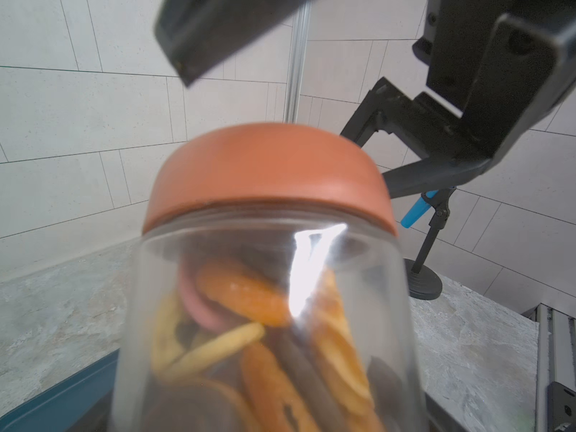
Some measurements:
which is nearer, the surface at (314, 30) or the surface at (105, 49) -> the surface at (105, 49)
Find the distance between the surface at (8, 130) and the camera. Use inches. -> 13.9 inches
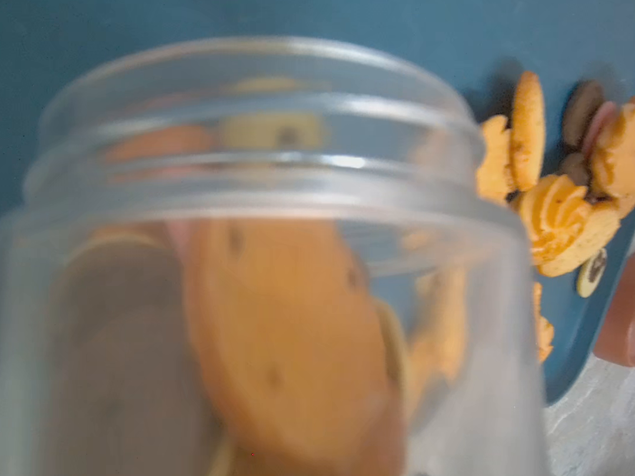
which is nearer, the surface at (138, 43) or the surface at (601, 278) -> the surface at (138, 43)
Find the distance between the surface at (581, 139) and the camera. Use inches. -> 8.2 inches
